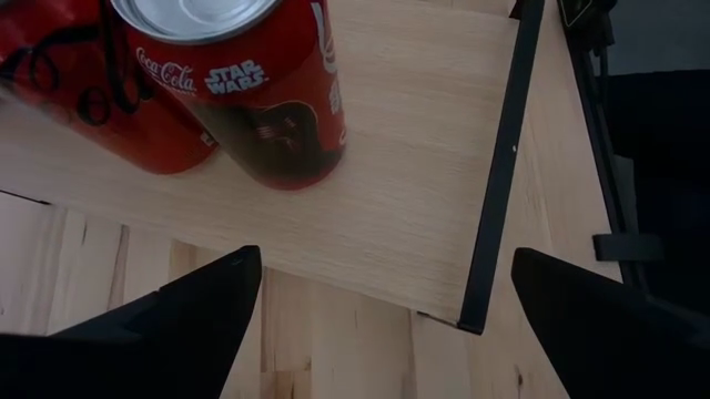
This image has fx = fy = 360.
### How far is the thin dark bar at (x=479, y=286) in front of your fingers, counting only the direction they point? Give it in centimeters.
4.2 cm

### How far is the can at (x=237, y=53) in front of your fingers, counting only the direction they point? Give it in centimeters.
0.9 cm

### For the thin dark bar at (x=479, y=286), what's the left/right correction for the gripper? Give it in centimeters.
right by 4.5 cm

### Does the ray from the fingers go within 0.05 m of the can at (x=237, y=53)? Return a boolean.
false

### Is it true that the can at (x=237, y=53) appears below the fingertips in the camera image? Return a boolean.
false

